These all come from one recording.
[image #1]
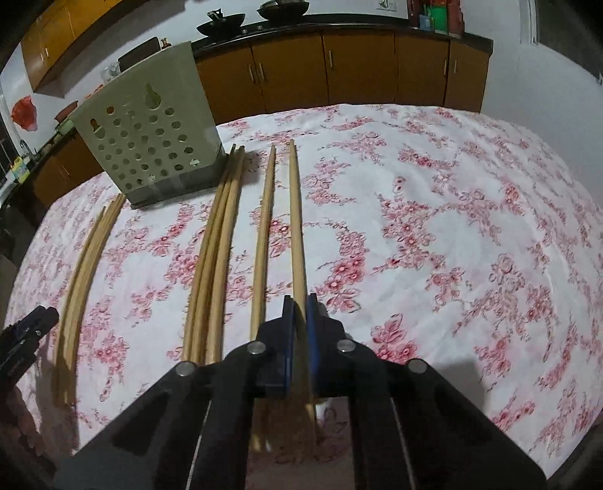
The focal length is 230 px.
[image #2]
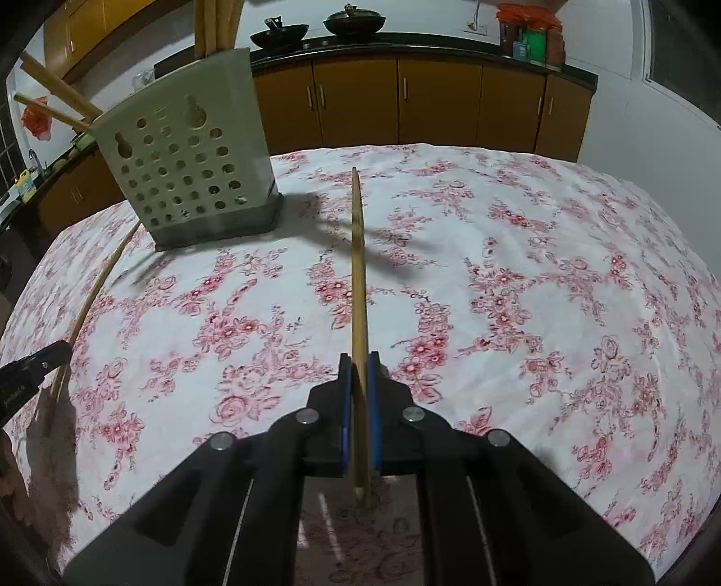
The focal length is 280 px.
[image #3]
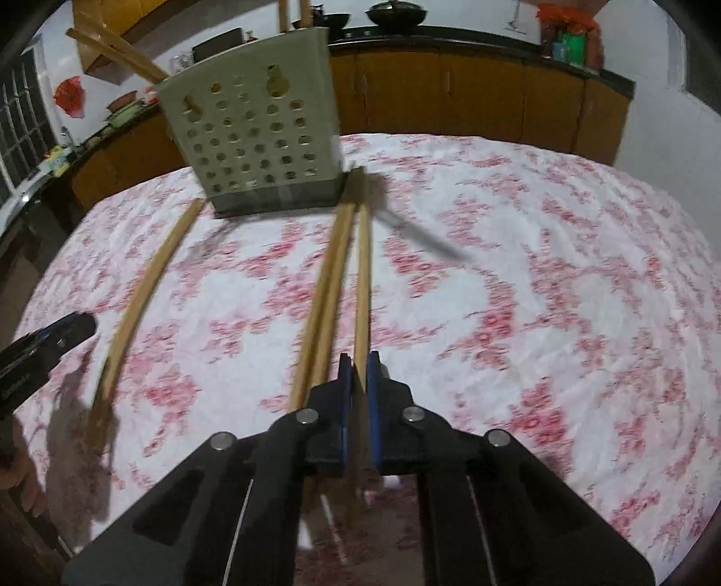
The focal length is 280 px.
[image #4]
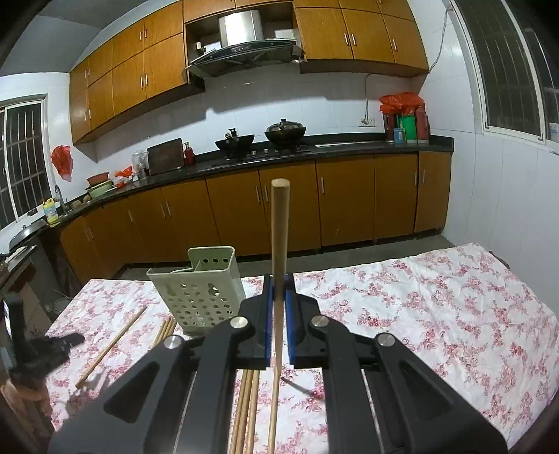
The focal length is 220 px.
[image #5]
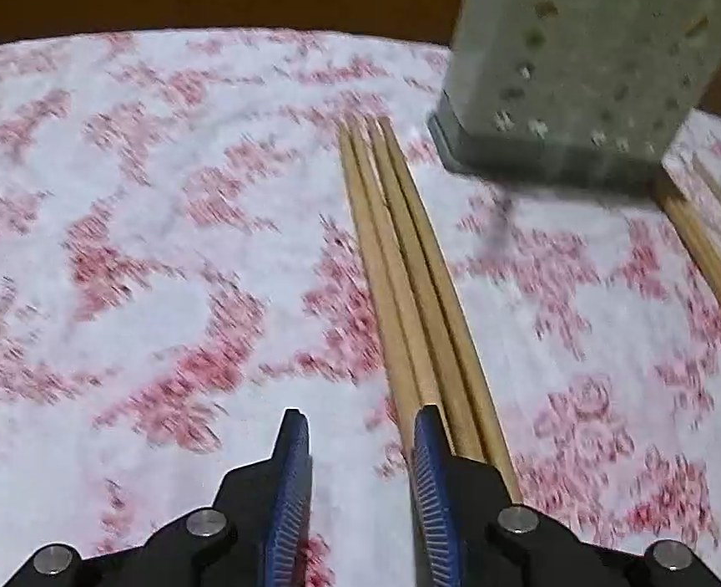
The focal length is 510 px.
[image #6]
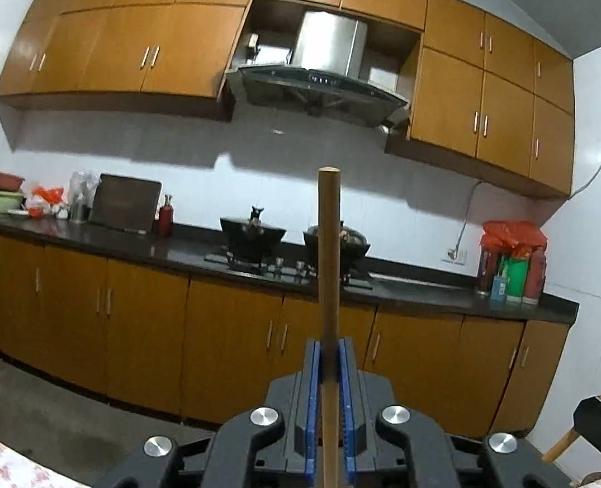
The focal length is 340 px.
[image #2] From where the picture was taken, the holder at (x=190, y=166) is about 15.6 centimetres away.
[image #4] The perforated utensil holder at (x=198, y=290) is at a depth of 27.7 centimetres.
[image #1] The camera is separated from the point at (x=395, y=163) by 20.3 centimetres.
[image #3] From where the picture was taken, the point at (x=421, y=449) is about 6.7 centimetres away.
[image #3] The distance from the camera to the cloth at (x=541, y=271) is 15.6 centimetres.
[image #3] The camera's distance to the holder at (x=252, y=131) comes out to 16.7 centimetres.
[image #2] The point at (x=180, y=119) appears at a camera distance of 12.5 centimetres.
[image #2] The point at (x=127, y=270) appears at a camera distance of 19.9 centimetres.
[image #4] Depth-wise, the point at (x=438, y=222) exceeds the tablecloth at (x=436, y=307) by 120.1 centimetres.
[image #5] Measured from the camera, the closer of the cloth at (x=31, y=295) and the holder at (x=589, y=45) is the cloth.
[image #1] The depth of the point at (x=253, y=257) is 15.7 centimetres.
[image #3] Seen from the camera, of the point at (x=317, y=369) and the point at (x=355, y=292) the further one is the point at (x=355, y=292).
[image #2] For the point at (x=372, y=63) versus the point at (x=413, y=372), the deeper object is the point at (x=372, y=63).
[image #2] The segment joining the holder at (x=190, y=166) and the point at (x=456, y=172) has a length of 24.9 centimetres.
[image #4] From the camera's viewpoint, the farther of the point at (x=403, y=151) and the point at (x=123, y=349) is the point at (x=403, y=151).
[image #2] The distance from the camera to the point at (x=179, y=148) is 14.3 centimetres.
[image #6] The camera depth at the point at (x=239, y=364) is 133.9 centimetres.
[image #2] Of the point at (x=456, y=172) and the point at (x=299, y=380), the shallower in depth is the point at (x=299, y=380).
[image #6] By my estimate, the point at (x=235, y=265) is 142.1 centimetres from the camera.
